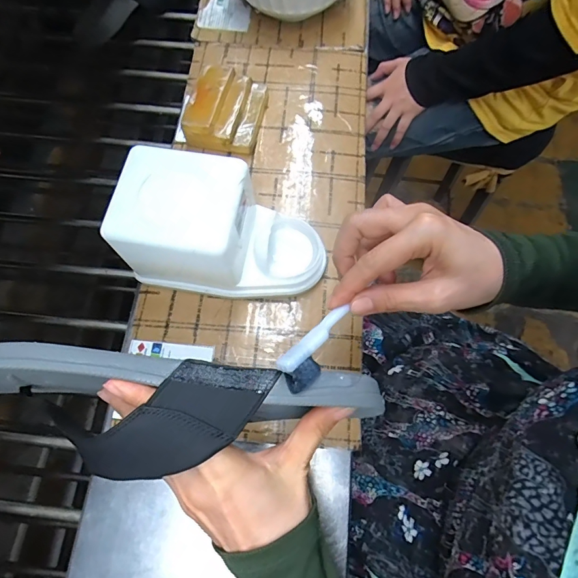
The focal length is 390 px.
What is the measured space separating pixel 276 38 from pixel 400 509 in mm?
598

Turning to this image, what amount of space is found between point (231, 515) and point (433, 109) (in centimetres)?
63.2

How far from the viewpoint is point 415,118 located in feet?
2.057

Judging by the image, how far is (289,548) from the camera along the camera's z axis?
22.0 centimetres

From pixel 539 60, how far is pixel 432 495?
0.506 metres

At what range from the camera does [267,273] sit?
390 mm

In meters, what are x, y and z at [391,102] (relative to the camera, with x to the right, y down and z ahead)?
(0.161, -0.295, 0.616)

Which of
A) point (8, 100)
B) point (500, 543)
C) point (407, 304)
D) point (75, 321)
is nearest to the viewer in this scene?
point (500, 543)

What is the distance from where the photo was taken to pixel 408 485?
356 mm

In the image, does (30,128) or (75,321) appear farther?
(30,128)

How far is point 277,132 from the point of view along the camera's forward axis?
0.484 m

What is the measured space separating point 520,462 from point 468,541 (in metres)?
0.056

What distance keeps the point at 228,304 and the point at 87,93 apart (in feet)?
2.935

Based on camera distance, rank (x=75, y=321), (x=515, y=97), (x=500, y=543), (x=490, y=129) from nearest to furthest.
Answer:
(x=500, y=543)
(x=75, y=321)
(x=515, y=97)
(x=490, y=129)

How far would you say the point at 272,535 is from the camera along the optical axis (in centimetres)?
21.9

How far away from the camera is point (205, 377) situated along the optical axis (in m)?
0.223

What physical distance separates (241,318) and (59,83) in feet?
3.047

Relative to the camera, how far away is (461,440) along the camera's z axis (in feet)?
1.144

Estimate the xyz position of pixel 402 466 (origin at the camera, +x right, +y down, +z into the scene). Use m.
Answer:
(0.106, 0.165, 0.364)

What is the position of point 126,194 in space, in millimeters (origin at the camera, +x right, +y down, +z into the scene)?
(-139, -81, 334)

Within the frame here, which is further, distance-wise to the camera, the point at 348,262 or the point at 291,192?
the point at 291,192

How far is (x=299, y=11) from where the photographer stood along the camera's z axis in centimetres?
51.5

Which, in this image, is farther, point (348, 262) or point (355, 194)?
point (355, 194)
